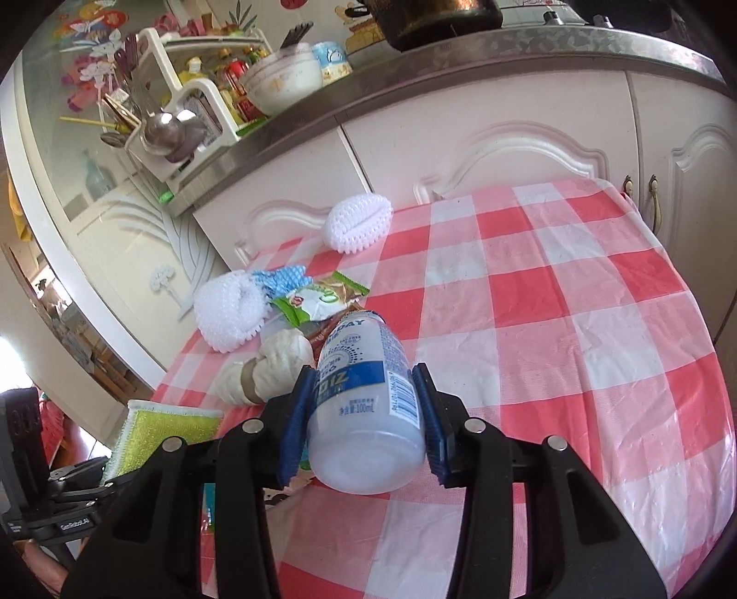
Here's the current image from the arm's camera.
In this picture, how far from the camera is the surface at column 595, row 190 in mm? 225 millimeters from the camera.
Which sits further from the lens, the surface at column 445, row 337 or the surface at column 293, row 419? My answer is the surface at column 445, row 337.
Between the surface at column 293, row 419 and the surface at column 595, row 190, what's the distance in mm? Close to 363 millimeters.
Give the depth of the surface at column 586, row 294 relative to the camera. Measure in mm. Around 154 millimeters.
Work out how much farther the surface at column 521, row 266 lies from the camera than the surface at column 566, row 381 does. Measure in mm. Estimated 80 millimeters.
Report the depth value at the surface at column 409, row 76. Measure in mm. That's 240 millimeters.
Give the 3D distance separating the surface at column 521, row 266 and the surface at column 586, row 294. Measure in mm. Approximately 62 millimeters.
